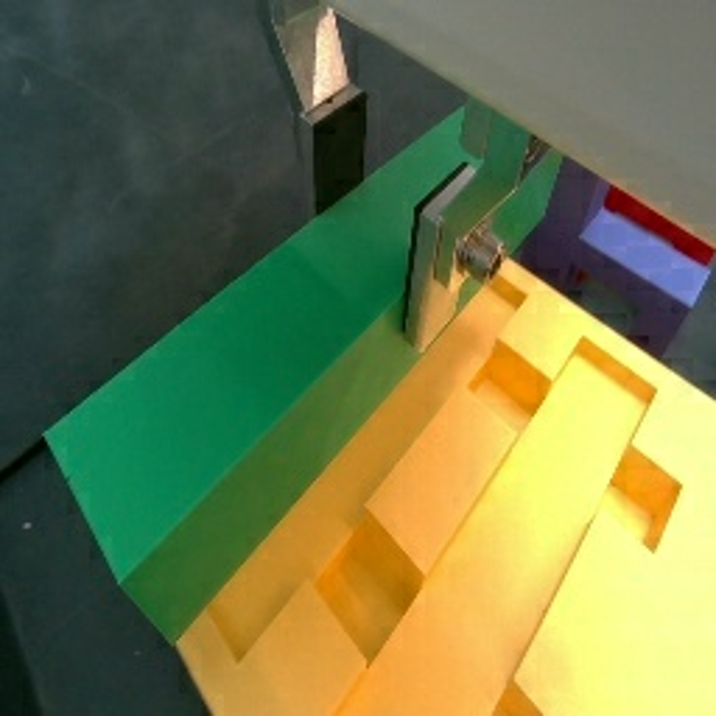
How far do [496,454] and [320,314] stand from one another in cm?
11.6

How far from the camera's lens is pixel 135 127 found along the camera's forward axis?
0.290 meters

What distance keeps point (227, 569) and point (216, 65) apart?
11.60 inches

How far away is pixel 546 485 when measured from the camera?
20.1 centimetres

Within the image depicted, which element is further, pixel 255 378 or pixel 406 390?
pixel 406 390

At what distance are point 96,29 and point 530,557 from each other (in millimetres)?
340

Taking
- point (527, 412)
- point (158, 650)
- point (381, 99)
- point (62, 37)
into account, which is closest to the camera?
point (158, 650)

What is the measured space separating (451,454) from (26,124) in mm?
283

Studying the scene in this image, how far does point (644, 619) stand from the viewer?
6.40 inches

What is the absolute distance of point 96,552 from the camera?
0.231 meters

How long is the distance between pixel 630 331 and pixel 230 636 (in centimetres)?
24.6

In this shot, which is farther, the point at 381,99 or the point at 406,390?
the point at 381,99

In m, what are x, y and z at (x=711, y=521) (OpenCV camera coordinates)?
(0.151, 0.050, 0.181)

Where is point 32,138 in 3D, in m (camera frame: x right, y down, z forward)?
(-0.191, -0.100, 0.260)

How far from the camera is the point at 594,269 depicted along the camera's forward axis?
255mm

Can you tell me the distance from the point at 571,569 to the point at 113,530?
0.164m

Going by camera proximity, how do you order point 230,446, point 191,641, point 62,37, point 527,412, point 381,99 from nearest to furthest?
1. point 230,446
2. point 191,641
3. point 527,412
4. point 62,37
5. point 381,99

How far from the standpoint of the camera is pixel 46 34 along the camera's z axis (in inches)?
10.43

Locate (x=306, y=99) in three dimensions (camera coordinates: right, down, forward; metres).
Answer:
(-0.012, -0.056, 0.125)

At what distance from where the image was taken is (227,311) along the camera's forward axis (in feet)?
0.389

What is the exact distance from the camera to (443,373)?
9.27 inches

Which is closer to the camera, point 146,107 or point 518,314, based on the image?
point 518,314

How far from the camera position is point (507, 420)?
0.234 metres
